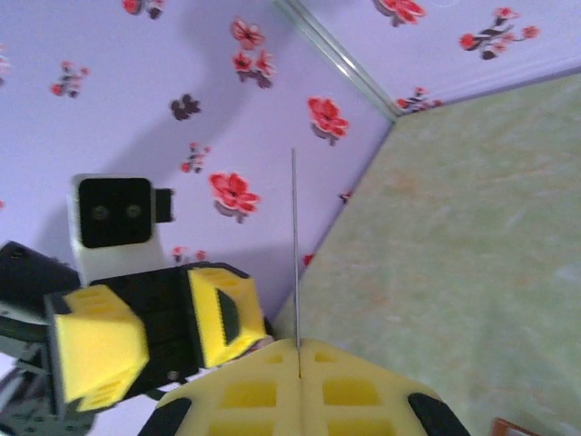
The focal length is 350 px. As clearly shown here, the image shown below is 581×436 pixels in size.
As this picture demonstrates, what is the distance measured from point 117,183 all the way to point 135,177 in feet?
0.036

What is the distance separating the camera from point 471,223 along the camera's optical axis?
499 mm

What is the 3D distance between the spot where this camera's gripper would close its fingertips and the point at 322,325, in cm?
55.7

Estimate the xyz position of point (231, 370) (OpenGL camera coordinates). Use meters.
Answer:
(-0.013, -0.032, -0.075)

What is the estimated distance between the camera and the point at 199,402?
6.2 cm

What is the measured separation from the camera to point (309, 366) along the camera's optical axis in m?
0.075

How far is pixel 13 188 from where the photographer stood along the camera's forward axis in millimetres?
580

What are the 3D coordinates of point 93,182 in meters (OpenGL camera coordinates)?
(-0.115, 0.021, -0.202)

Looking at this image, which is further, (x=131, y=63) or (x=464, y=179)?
(x=131, y=63)

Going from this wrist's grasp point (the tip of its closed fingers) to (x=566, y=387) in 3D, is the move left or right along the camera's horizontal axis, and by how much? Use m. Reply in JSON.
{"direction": "right", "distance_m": 0.243}

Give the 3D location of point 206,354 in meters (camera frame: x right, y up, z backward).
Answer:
(-0.050, -0.079, -0.204)

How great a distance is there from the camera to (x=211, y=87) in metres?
0.699

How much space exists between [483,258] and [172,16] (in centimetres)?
67.2

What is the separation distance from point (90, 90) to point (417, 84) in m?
0.632

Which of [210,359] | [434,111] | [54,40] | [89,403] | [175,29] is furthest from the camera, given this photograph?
[434,111]

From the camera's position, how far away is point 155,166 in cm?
66.9

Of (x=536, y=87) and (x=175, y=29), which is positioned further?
(x=175, y=29)

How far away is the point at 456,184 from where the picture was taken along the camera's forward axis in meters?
0.569

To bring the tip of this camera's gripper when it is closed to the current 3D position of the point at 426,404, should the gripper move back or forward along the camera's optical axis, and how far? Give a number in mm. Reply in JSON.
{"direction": "back", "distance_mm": 33}

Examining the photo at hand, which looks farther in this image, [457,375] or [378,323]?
[378,323]

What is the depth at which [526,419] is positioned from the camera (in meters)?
0.323

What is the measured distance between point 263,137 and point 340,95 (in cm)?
21.5

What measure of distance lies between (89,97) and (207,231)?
1.044ft

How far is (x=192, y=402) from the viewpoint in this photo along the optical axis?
0.062 meters

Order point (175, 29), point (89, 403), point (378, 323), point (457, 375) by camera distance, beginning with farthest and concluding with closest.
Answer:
point (175, 29), point (378, 323), point (457, 375), point (89, 403)

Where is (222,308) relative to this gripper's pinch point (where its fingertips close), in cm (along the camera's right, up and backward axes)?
(-3.7, -0.9, -8.7)

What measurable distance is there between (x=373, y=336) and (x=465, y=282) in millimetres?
154
